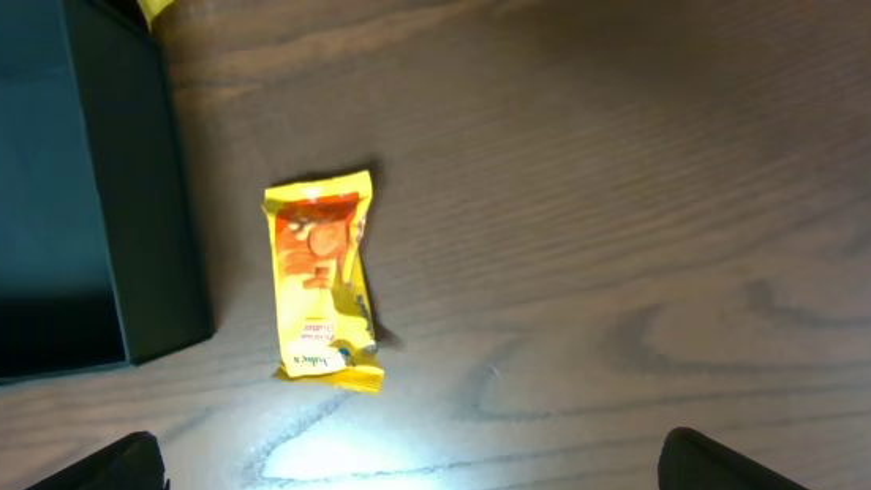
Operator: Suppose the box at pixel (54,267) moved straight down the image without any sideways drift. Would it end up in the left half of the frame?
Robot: Yes.
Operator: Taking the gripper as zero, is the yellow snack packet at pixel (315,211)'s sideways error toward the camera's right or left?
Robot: Left.
